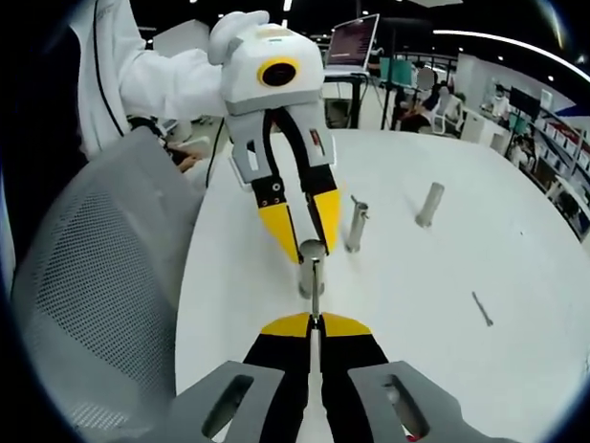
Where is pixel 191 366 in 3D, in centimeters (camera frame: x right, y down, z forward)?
(-9.7, 13.2, 13.2)

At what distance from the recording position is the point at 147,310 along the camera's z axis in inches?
6.34

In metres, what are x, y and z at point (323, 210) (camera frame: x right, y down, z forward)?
(0.021, -0.009, 0.149)

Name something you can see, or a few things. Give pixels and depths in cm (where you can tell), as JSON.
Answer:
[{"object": "metal pin", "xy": [312, 263], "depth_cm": 14.6}, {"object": "cotter pin", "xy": [314, 295]}]

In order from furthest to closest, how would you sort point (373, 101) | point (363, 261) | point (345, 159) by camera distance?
point (373, 101) > point (345, 159) > point (363, 261)

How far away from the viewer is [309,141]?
151mm

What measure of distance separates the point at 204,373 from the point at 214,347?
29 millimetres

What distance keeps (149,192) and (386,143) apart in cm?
52.5

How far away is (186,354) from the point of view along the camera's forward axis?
0.140 m

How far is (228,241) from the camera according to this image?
244 millimetres

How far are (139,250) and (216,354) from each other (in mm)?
142

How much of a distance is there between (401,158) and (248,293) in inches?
16.46

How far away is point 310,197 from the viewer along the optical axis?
15.2 centimetres

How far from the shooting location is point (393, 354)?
5.31 inches

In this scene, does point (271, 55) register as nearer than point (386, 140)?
Yes

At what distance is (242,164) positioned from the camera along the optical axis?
14.4cm

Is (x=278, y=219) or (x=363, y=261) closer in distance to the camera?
(x=278, y=219)

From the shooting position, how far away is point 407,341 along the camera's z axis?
0.142m
